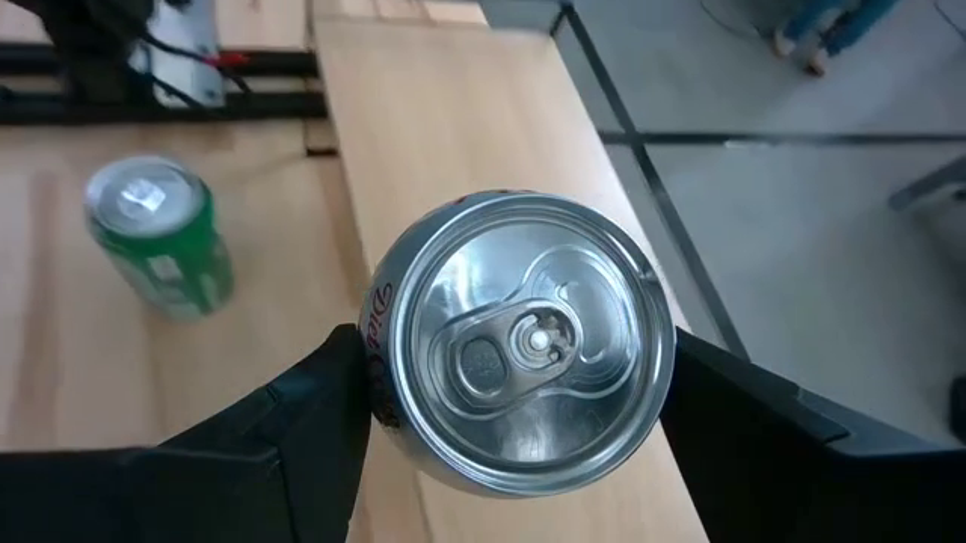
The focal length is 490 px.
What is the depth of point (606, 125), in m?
1.968
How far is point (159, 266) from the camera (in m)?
0.282
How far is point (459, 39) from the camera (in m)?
0.379
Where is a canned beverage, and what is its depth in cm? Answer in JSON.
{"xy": [518, 326], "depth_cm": 8.9}
